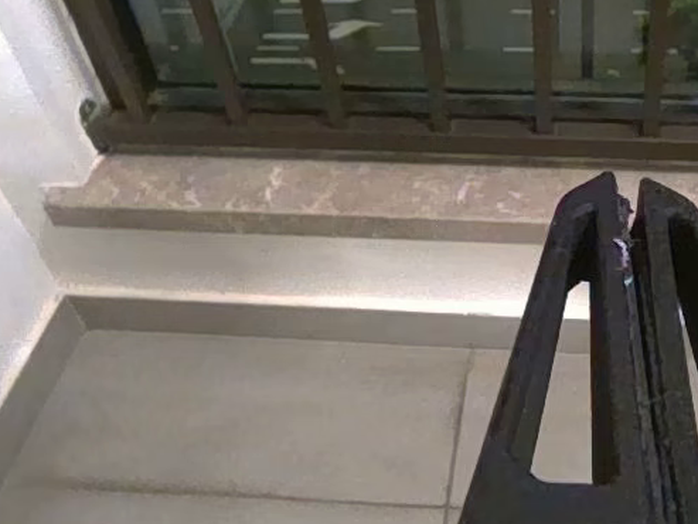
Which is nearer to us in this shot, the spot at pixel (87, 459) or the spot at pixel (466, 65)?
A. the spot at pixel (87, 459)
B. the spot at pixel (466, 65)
B
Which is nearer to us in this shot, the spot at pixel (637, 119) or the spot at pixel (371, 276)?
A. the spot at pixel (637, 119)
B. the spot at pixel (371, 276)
A
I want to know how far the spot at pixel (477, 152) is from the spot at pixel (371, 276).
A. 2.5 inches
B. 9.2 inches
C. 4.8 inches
B
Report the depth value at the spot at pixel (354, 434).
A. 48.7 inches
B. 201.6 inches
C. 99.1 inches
A
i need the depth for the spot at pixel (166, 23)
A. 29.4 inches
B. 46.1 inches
B
